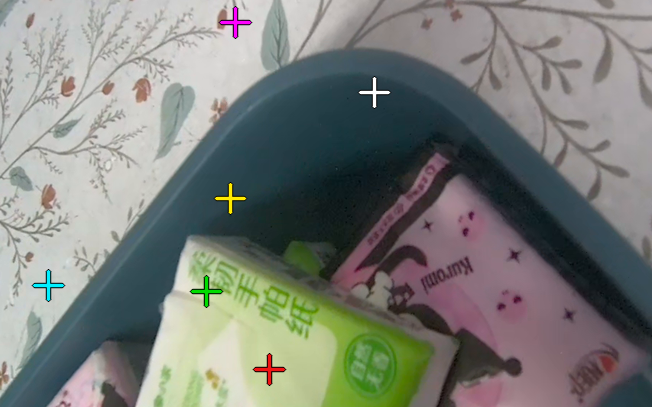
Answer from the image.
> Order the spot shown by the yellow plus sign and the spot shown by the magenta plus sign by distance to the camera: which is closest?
the spot shown by the yellow plus sign
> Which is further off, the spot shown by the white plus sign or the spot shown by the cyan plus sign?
the spot shown by the cyan plus sign
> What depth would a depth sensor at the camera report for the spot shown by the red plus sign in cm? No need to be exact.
~12 centimeters
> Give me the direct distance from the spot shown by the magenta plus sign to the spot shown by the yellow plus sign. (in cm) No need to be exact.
~10 centimeters
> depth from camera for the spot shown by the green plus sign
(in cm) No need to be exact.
~13 centimeters
